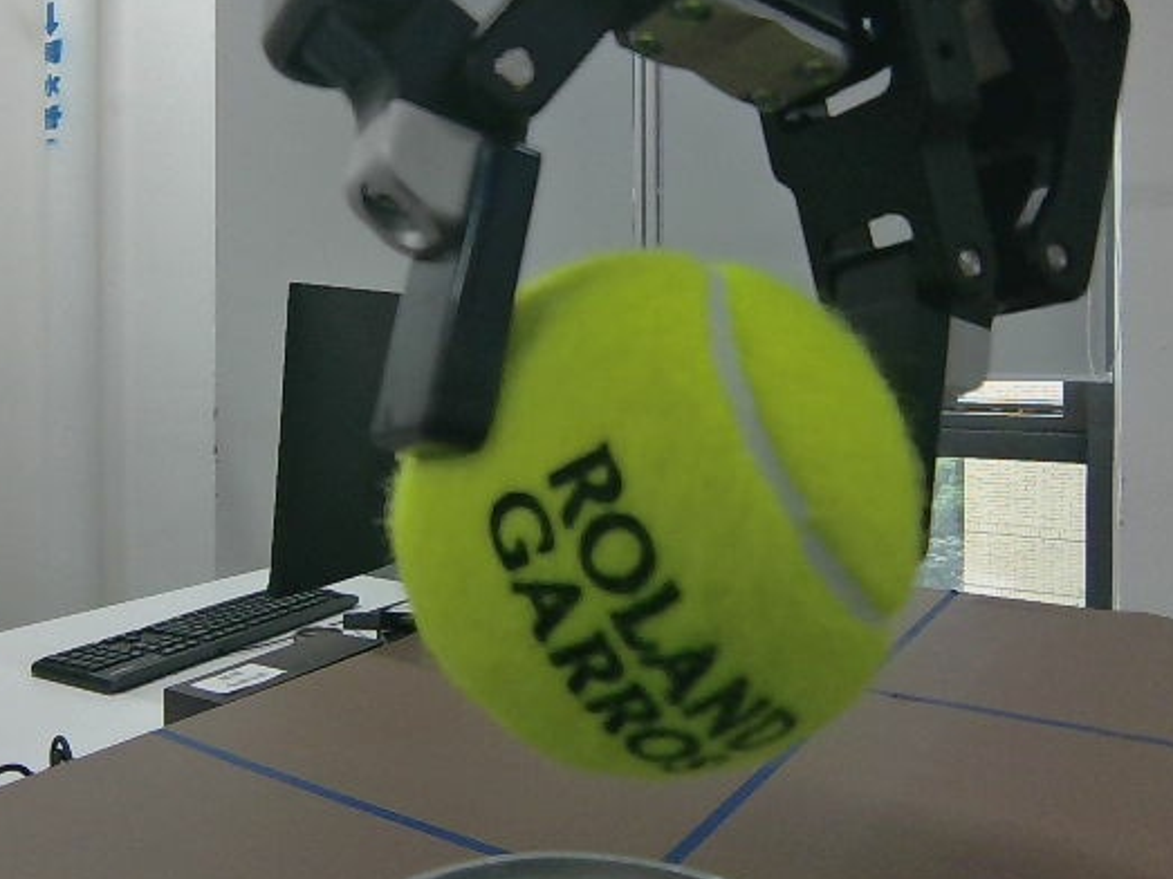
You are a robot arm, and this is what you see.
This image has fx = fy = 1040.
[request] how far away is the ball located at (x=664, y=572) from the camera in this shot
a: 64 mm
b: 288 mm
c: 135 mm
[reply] c
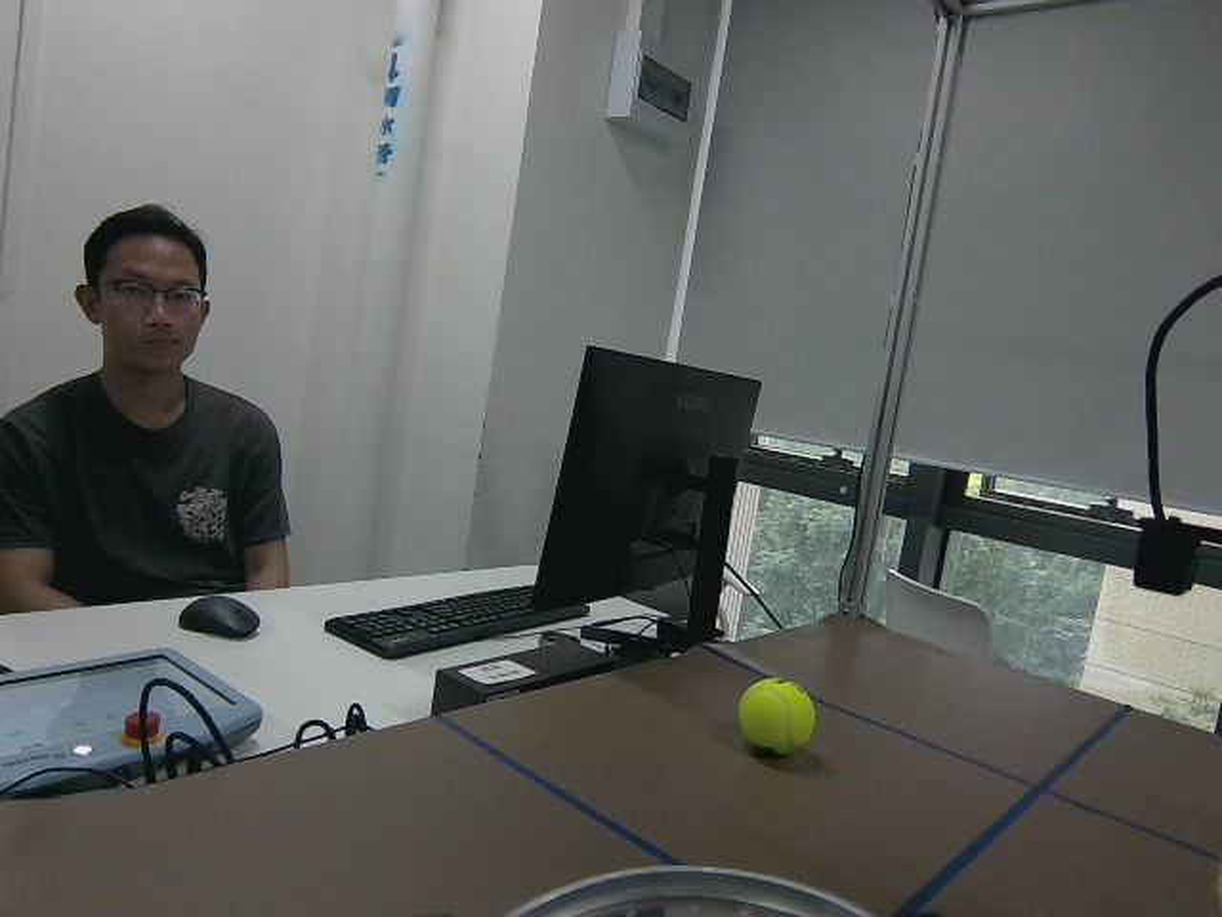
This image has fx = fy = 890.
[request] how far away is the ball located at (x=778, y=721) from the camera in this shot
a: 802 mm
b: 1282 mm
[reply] a
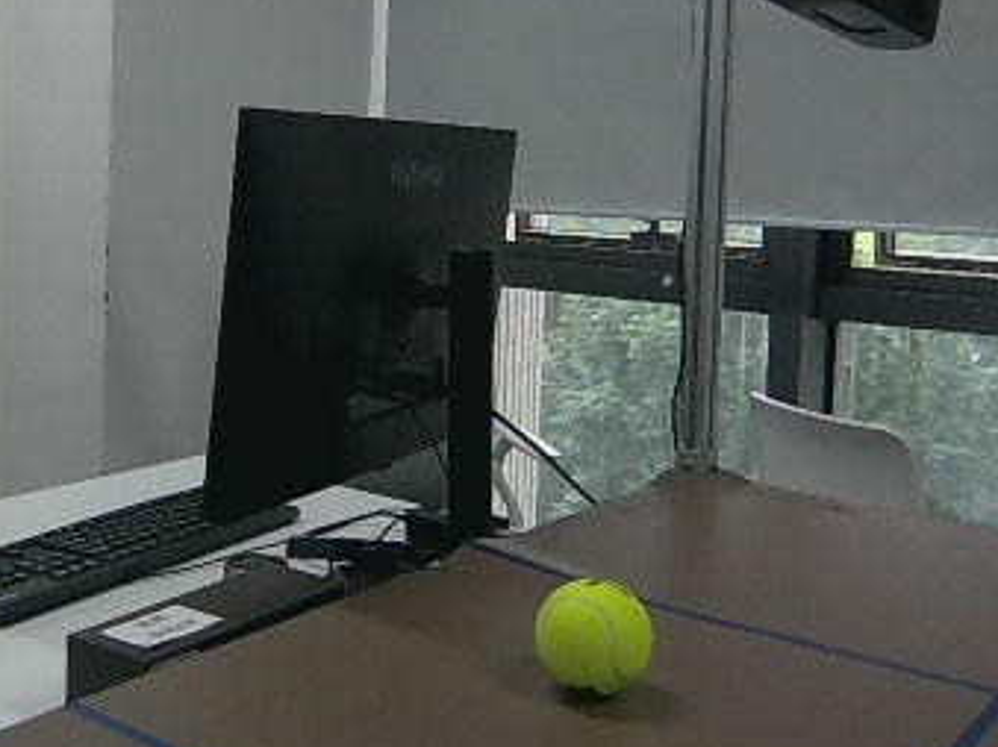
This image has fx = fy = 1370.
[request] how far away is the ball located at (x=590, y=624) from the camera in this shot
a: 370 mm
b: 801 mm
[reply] b
